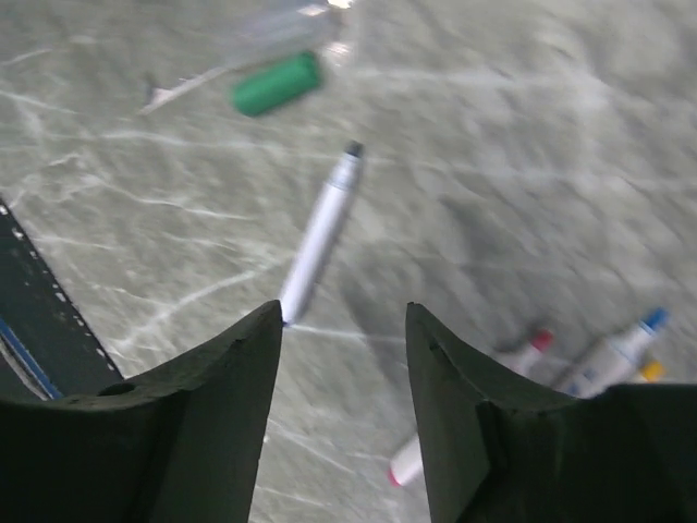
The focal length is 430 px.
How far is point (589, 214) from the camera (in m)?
0.14
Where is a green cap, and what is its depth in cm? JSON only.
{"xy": [277, 84], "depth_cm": 14.3}
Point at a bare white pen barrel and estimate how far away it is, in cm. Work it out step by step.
Location: (319, 234)
Opposite edges: (306, 228), (336, 239)
Size in the image = sqrt((336 - 306)^2 + (239 - 228)^2) = 32 px
Actual size: about 1.3 cm
Depth = focal length * actual size / size in the image = 430 * 1.3 / 32 = 17.5 cm
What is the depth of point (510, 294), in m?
0.16
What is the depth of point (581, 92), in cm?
12.8
